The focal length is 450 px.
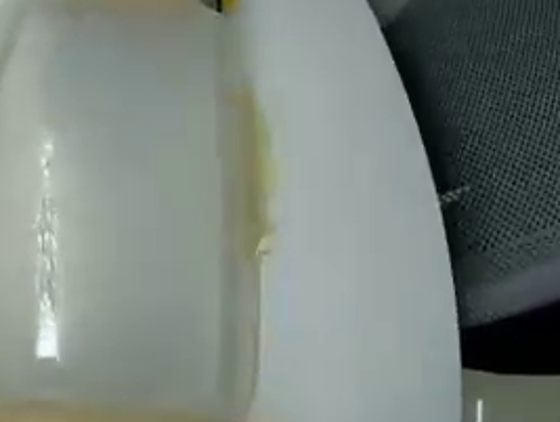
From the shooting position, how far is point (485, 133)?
0.256m

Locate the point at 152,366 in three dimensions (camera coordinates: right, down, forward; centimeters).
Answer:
(-3.8, 4.9, 13.0)

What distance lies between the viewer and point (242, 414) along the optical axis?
0.451 feet

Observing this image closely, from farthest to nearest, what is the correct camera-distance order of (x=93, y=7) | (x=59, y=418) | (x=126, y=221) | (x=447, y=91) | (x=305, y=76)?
(x=447, y=91)
(x=305, y=76)
(x=93, y=7)
(x=126, y=221)
(x=59, y=418)

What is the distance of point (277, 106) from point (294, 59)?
3.5 centimetres

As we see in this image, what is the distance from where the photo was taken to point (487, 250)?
0.240 metres

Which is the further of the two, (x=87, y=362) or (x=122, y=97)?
(x=122, y=97)

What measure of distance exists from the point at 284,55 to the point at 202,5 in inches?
1.88

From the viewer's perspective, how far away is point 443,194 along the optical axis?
0.888 feet

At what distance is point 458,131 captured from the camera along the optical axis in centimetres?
27.2

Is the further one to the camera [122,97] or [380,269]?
[380,269]

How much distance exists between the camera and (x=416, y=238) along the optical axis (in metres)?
0.203

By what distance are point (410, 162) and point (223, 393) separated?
145 millimetres

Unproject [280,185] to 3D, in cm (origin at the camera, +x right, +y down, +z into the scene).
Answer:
(0.0, -1.0, 17.9)

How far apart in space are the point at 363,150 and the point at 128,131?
10.9 cm

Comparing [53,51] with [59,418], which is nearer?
[59,418]

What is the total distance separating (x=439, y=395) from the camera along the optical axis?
0.584 ft

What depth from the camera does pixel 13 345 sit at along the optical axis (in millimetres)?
113

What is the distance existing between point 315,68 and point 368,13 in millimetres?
86

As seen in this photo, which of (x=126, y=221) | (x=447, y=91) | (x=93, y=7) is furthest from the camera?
(x=447, y=91)

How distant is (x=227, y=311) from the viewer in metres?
0.149

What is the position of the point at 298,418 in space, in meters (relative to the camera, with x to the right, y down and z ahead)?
(0.011, 0.071, 0.146)

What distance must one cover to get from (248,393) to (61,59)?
5.83 inches
